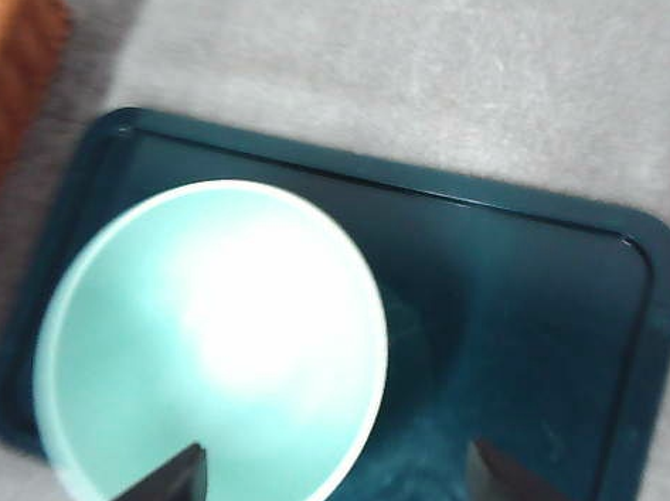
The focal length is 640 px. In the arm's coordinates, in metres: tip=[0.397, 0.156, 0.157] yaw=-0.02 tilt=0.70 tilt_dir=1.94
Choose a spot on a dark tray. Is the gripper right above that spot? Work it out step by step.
Dark tray: at (536, 300)
Spot straight below the gripper: (434, 473)
Gap right in the image ≈ 0.040 m
Gap up in the image ≈ 0.064 m
Image right, in the arm's axes = (cos(yaw), sin(yaw)) = (cos(-0.02), sin(-0.02)) = (1.000, -0.020)
Image up, in the arm's axes = (-sin(yaw), cos(yaw)) = (0.020, 1.000)
Move = gap right · image right + gap up · image up = 0.040 · (1.000, -0.020) + 0.064 · (0.020, 1.000) = (0.041, 0.063) m
Target = tip + move = (0.397, 0.156) + (0.041, 0.063) = (0.438, 0.219) m
Length of the move = √(0.041² + 0.063²) = 0.075 m
Lined up (within 0.02 m)? 0.075 ≥ 0.02, so no
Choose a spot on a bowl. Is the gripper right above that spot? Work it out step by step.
Bowl: at (217, 319)
Spot straight below the gripper: (434, 473)
Gap right in the image ≈ -0.088 m
Gap up in the image ≈ 0.062 m
Image right, in the arm's axes = (cos(yaw), sin(yaw)) = (cos(-0.02), sin(-0.02)) = (1.000, -0.020)
Image up, in the arm's axes = (-sin(yaw), cos(yaw)) = (0.020, 1.000)
Move = gap right · image right + gap up · image up = -0.088 · (1.000, -0.020) + 0.062 · (0.020, 1.000) = (-0.087, 0.064) m
Target = tip + move = (0.397, 0.156) + (-0.087, 0.064) = (0.310, 0.220) m
Length of the move = √((-0.087)² + 0.064²) = 0.108 m
Lined up (within 0.02 m)? 0.108 ≥ 0.02, so no
